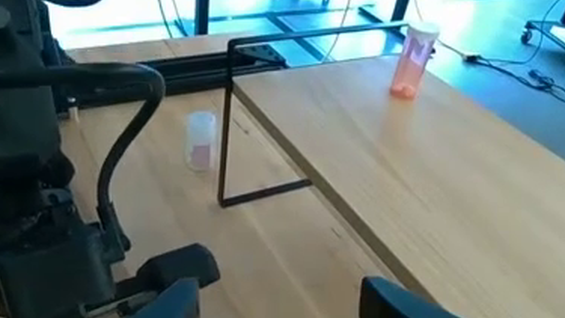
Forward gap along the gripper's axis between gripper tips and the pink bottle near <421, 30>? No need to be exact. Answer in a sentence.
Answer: Along the gripper's pointing direction, the pink bottle near <421, 30> lies ahead of the fingertips by 32 centimeters.
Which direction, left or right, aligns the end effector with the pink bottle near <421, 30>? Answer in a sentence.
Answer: The lateral correction needed for the pink bottle near <421, 30> is to the right.
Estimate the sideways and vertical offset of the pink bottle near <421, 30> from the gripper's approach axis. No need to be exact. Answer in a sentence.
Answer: The sideways and vertical offset from the gripper's axis to the pink bottle near <421, 30> is 13 centimeters to the right and 6 centimeters up.
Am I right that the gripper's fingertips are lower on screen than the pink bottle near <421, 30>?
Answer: Yes.
